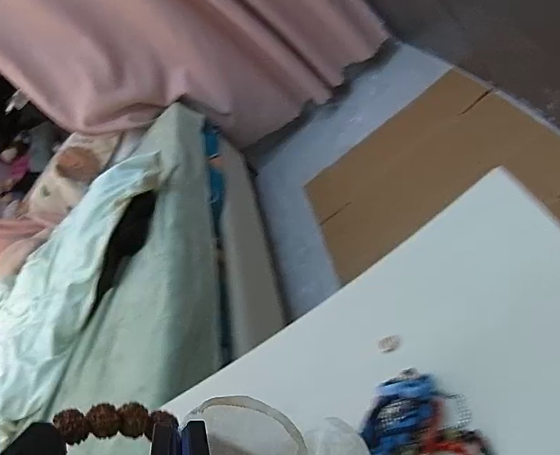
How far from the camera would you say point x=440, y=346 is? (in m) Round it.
0.29 m
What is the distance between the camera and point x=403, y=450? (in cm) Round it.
24 cm
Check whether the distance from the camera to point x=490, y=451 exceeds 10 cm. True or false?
true
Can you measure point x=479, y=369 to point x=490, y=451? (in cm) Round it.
6 cm
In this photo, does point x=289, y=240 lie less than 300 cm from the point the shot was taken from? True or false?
true
